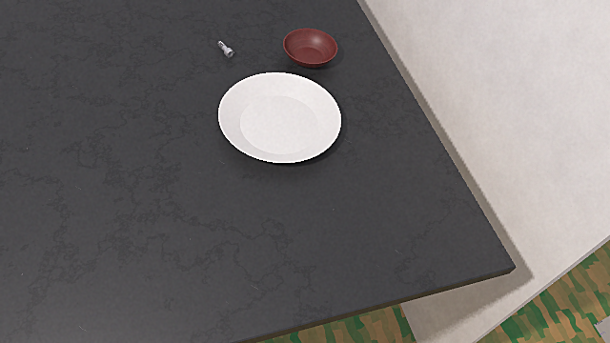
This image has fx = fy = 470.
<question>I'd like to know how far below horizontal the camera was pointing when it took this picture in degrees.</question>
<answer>53 degrees.</answer>
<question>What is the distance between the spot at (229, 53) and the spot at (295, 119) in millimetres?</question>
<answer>234 mm.</answer>
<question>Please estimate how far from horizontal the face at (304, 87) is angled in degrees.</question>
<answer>35 degrees.</answer>
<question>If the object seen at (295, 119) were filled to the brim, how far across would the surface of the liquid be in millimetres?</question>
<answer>234 mm.</answer>
